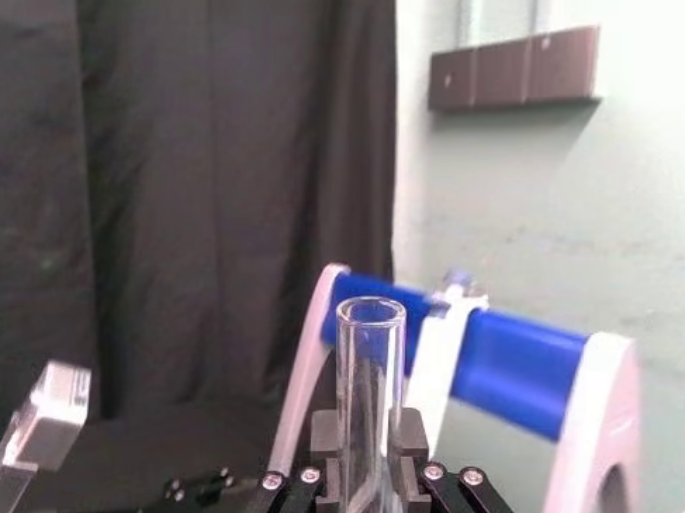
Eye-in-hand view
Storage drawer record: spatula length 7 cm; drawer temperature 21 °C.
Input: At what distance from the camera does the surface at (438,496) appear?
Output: 5.2in
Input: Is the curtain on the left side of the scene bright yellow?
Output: No, it is not.
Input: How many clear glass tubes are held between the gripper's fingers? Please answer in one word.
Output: One
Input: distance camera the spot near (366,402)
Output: 5.4in
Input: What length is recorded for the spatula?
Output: The recorded length of the spatula is 7 cm.
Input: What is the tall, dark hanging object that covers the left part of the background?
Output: It is a dark fabric curtain.
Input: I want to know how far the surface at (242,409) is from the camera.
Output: 33.2in
